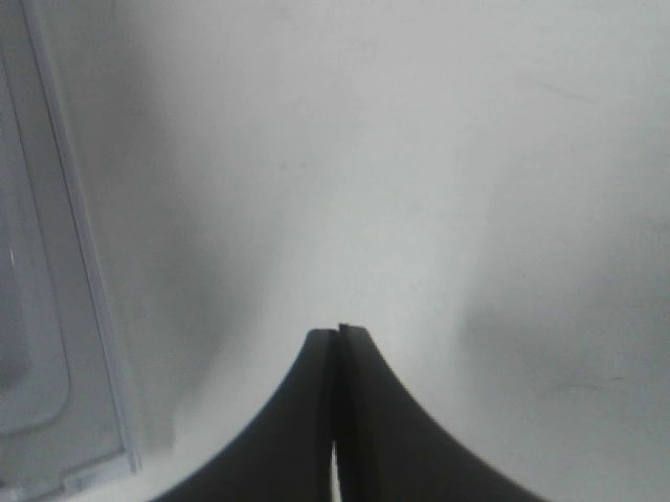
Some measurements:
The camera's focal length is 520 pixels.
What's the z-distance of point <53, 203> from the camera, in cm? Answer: 28.9
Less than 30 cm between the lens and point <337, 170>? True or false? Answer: True
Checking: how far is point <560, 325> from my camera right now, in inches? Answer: 7.2
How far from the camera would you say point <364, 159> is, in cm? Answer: 22.0
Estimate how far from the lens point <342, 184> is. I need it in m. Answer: 0.222
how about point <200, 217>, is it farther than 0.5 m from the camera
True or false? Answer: False
